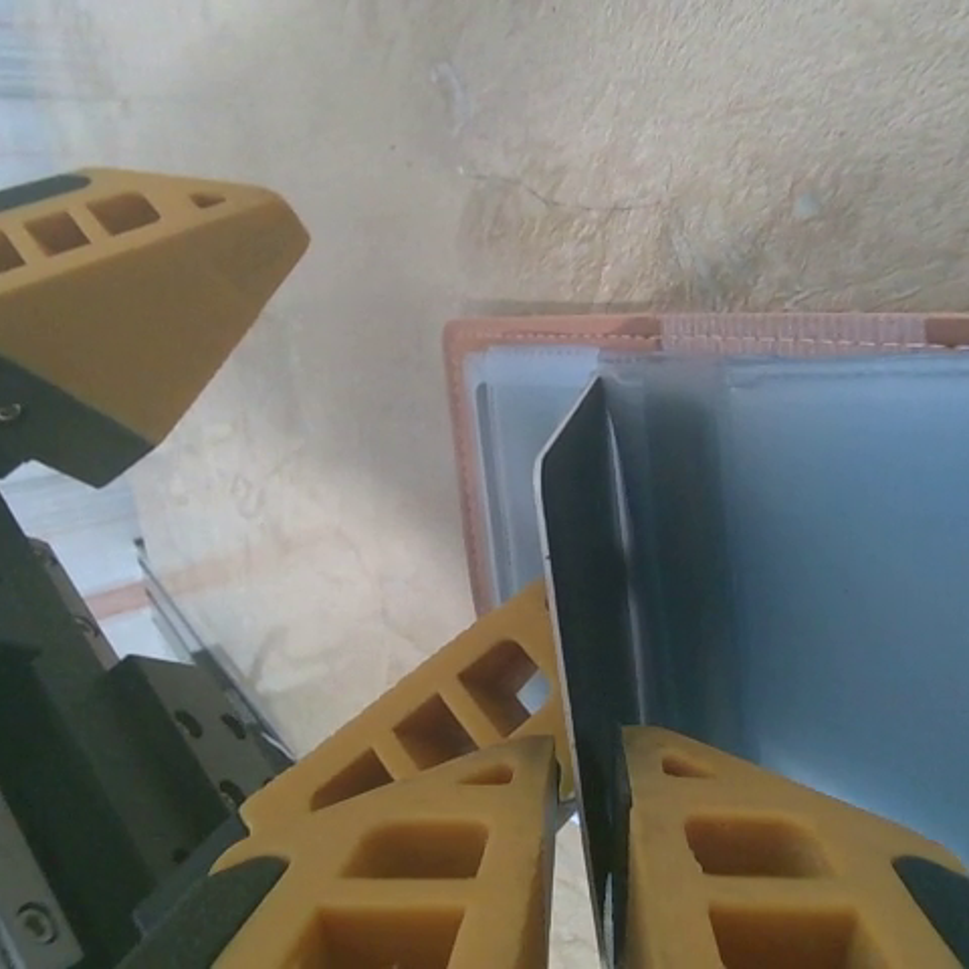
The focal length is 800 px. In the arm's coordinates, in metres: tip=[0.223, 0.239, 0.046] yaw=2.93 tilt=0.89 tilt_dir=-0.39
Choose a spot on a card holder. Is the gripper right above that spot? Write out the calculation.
Card holder: pixel (913, 606)
Going straight down, the gripper lands at: (594, 764)
Offset right in the picture: about 0.019 m
Offset up in the picture: about 0.017 m
Picture right, in the arm's axes = (cos(yaw), sin(yaw)) = (cos(2.93), sin(2.93)) = (-0.978, 0.210)
Picture up, in the arm's axes = (-sin(yaw), cos(yaw)) = (-0.210, -0.978)
Move = offset right * picture right + offset up * picture up = 0.019 * (-0.978, 0.210) + 0.017 * (-0.210, -0.978) = (-0.022, -0.013) m
Goal = tip + move = (0.223, 0.239) + (-0.022, -0.013) = (0.201, 0.226) m
Length of the move = sqrt((-0.022)^2 + (-0.013)^2) = 0.026 m
Lined up (within 0.02 m)? 0.026 >= 0.02, so no
